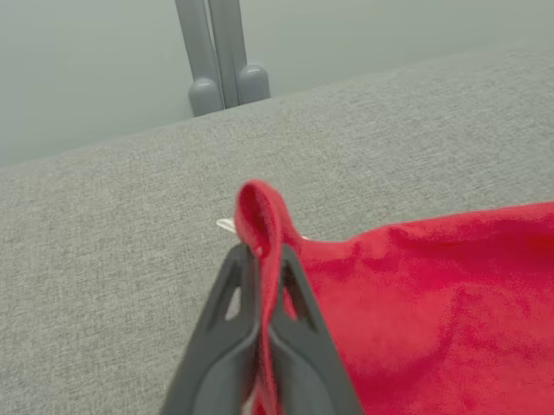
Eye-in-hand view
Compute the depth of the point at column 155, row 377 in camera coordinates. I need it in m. 0.169
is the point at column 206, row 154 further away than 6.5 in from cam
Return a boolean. True
